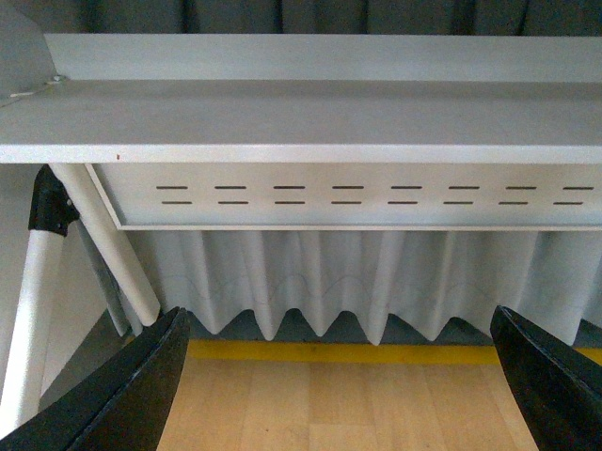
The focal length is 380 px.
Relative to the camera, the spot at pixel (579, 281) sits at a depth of 0.665 m.
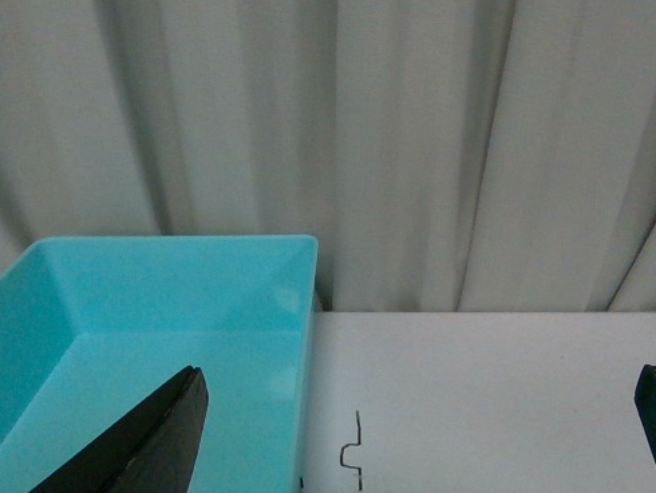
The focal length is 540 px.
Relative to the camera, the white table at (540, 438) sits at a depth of 0.396 m.
